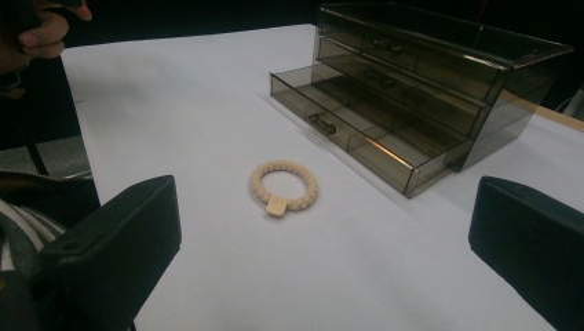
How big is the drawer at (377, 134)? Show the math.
Real size ≈ 22.3 cm
Edge pixels: (272, 77), (449, 173)
Size in pixels = √((449 - 272)² + (173 - 77)²) = 201 px
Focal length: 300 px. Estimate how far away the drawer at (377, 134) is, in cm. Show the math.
Depth = focal length · real size / size in pixels = 300 · 22.3 / 201 = 33.3 cm
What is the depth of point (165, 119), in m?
0.325
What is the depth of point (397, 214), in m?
0.237
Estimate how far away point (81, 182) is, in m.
0.367
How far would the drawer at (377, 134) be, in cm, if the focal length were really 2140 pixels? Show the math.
Depth = focal length · real size / size in pixels = 2140 · 22.3 / 201 = 237.4 cm
